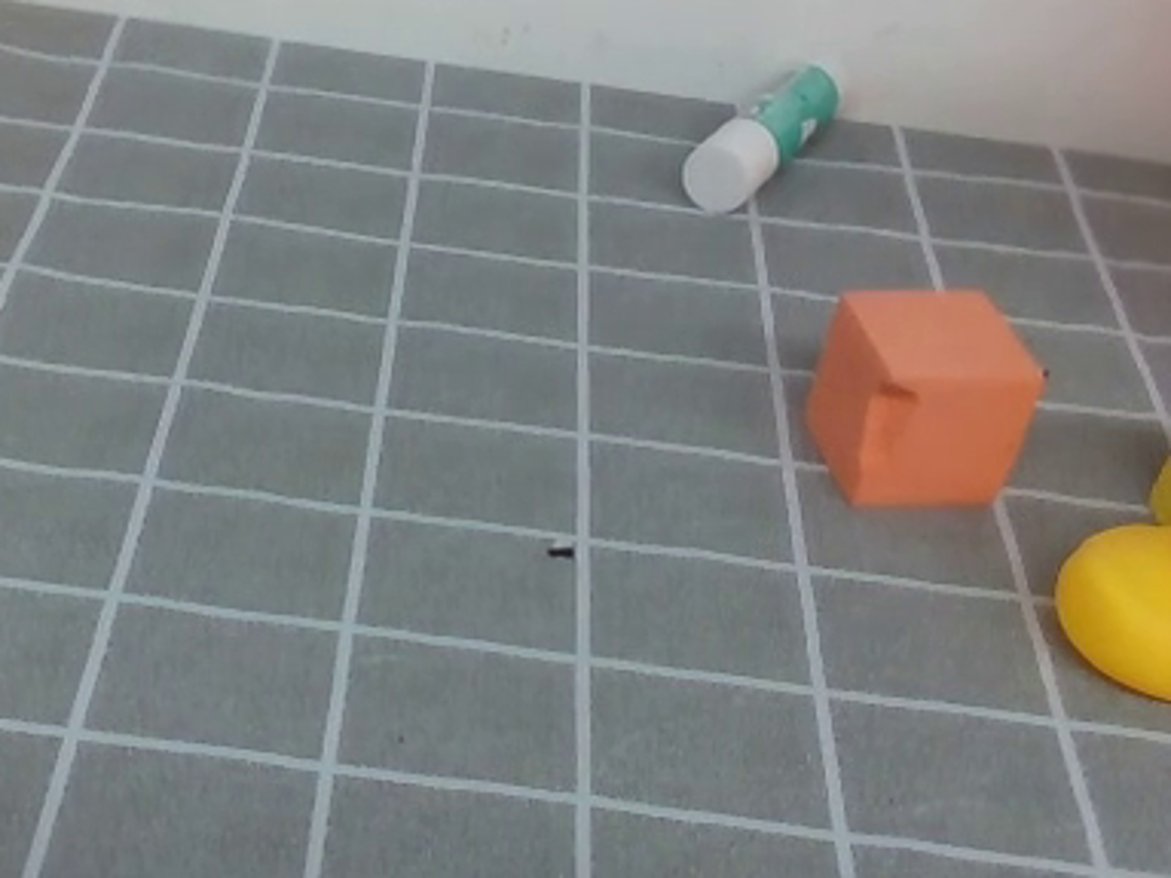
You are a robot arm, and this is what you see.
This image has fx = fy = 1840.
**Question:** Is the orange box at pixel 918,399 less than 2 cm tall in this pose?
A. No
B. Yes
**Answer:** A. No

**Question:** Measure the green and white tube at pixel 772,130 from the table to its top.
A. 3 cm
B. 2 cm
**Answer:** B. 2 cm

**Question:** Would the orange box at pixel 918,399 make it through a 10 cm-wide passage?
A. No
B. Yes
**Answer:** B. Yes

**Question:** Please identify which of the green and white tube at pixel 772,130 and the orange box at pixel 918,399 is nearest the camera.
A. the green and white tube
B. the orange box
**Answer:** B. the orange box

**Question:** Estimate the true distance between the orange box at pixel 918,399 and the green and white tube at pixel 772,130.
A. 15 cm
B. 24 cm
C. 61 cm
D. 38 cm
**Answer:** A. 15 cm

